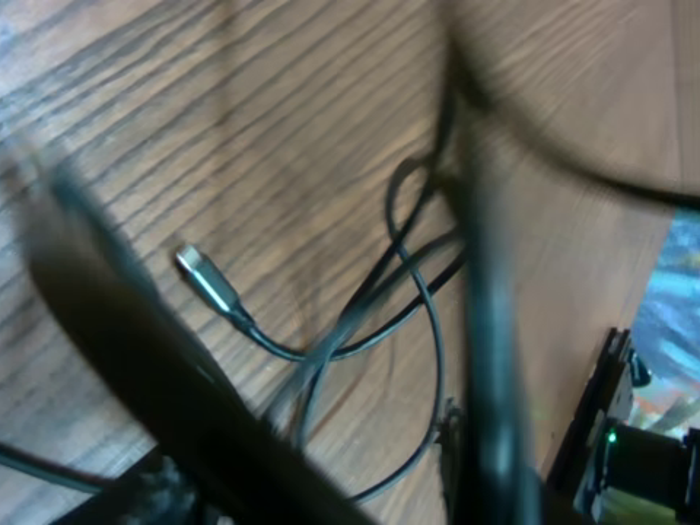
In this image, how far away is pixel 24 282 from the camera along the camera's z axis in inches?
5.27

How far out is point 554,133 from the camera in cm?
40.6

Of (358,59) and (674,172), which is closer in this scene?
(358,59)

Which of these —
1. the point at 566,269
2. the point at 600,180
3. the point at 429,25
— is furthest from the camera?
the point at 600,180

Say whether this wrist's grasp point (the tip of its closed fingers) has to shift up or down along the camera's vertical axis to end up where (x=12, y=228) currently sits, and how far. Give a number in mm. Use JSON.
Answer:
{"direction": "up", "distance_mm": 44}

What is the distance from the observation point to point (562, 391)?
0.462 meters

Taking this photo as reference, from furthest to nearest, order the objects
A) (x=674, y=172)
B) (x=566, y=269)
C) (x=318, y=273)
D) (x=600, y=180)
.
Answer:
(x=674, y=172)
(x=600, y=180)
(x=566, y=269)
(x=318, y=273)

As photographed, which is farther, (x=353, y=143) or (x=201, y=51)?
(x=353, y=143)

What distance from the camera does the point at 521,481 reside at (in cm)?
6.4

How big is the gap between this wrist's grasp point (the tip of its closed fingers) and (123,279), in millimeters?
97

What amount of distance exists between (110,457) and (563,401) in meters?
0.427

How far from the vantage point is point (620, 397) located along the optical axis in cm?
50.5

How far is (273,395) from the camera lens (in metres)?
0.204

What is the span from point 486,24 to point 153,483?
0.334m

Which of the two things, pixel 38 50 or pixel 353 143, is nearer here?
pixel 38 50

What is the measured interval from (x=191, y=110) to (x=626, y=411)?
1.812 feet

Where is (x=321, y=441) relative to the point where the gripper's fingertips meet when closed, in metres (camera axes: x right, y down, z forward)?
(-0.011, 0.052, 0.133)

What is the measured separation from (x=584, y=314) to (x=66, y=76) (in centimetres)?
49.0

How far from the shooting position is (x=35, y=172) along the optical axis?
13.4cm

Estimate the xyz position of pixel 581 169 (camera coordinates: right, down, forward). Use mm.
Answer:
(221, -89, 458)

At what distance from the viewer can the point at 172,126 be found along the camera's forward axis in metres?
0.163

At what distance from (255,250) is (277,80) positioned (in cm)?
7.0

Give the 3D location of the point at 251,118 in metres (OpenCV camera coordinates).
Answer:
(-0.039, -0.057, 0.187)

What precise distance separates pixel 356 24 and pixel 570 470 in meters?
0.428

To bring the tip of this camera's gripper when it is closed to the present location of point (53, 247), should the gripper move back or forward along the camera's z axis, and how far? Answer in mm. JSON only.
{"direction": "forward", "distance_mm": 44}

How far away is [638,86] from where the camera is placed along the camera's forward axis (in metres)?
0.577

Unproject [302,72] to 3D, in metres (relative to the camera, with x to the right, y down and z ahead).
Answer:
(-0.021, -0.082, 0.204)
